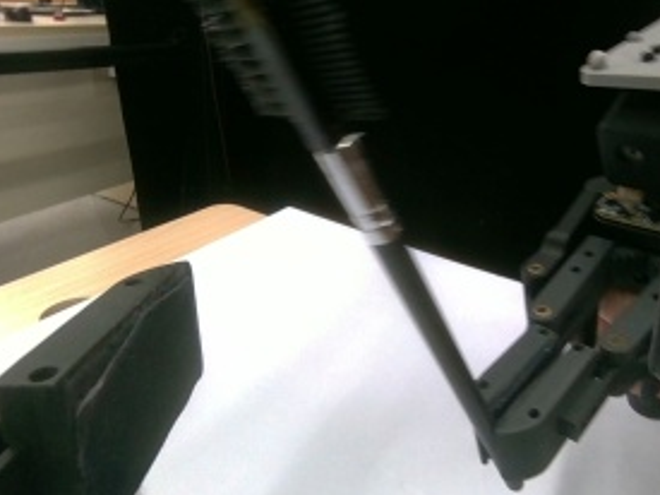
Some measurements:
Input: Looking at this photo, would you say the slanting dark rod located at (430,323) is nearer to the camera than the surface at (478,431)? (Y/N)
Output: Y
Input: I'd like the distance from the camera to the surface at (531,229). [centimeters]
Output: 99.6
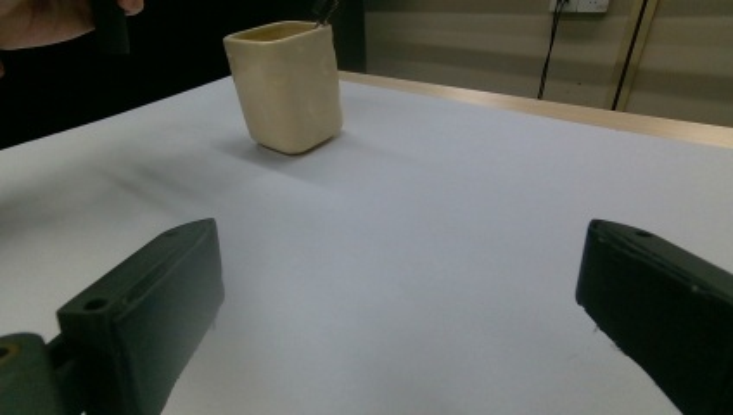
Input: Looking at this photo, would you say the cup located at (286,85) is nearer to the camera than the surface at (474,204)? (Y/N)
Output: N
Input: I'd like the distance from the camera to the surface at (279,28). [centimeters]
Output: 38.6
